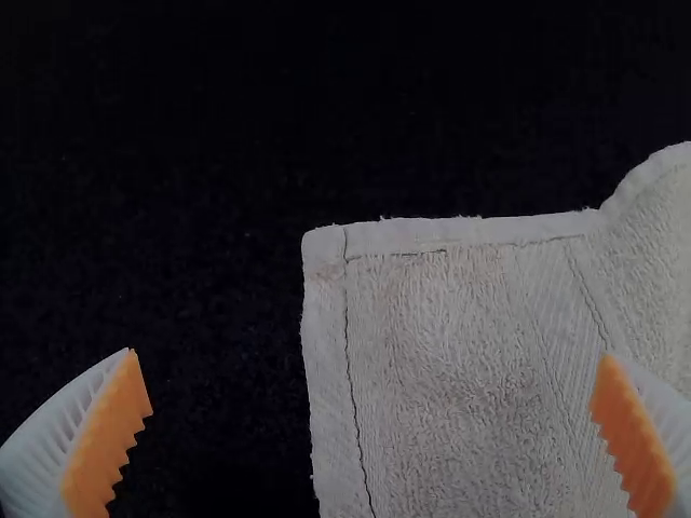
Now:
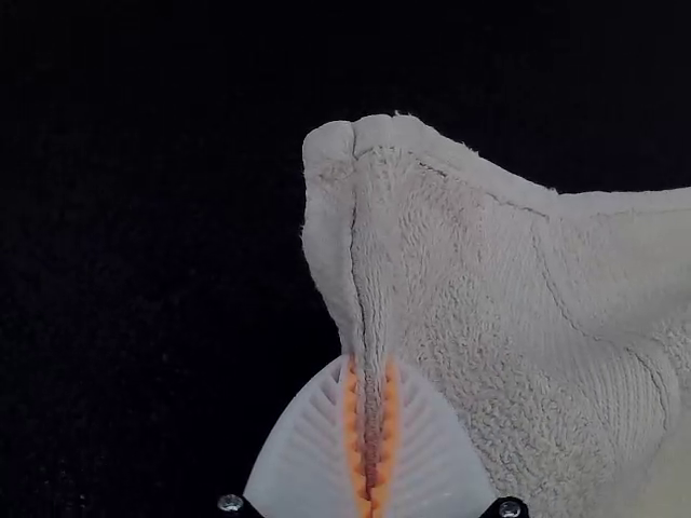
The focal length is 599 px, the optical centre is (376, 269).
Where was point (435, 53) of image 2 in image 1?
[531, 146]
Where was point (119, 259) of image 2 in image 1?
hidden
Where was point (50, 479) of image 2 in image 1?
out of view
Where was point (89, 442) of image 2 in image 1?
out of view
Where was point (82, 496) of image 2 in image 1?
out of view
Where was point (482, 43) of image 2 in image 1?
[592, 126]
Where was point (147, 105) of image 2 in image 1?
[137, 245]
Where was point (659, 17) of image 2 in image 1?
out of view
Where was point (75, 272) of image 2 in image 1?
hidden
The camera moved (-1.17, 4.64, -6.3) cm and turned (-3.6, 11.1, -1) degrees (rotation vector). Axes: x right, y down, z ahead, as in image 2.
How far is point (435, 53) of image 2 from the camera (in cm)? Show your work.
In image 1: (531, 146)
Lens distortion: too large to triangulate
Depth ~ 25.4 cm
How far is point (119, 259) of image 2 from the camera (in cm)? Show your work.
In image 1: hidden, so can't triangulate
Depth ~ 18.7 cm
